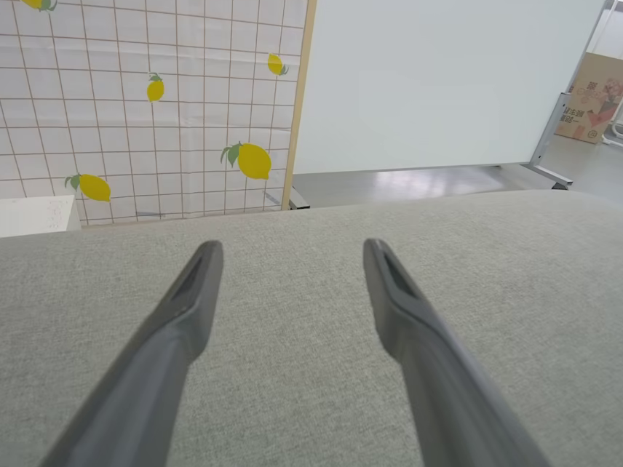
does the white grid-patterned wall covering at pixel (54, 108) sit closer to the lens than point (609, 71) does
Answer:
yes
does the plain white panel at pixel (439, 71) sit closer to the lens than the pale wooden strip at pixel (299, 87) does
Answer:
no
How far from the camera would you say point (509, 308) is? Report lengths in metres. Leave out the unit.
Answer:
0.250
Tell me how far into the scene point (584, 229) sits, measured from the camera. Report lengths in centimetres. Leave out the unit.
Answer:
40.0
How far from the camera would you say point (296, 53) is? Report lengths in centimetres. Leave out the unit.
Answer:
68.6
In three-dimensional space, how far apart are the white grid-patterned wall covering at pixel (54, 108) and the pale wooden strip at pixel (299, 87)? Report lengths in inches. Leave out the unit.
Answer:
17.7
